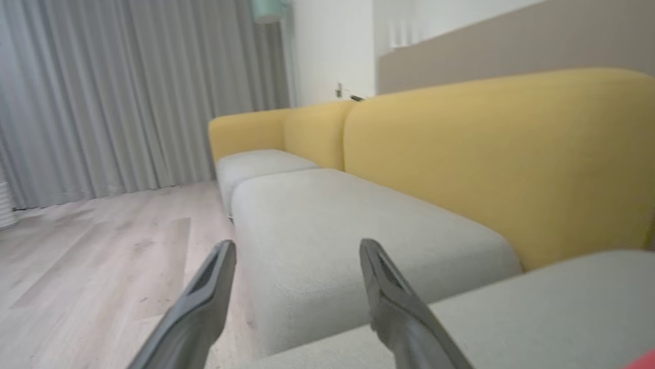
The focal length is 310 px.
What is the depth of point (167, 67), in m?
3.11
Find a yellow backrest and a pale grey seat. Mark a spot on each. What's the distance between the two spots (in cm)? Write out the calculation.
Yellow backrest: pixel (533, 152), depth ≈ 65.6 cm
Pale grey seat: pixel (305, 211), depth ≈ 90.8 cm
Offset in the image plane ≈ 49.6 cm
Depth offset = 90.8 - 65.6 = 25.2 cm
Straight-line distance = √(offset in the image plane² + depth offset²) = √(49.6² + 25.2²) = 55.6 cm
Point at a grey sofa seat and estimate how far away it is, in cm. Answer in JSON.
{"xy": [555, 327], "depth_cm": 35.6}
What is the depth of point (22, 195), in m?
3.07
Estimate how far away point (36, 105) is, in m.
2.90
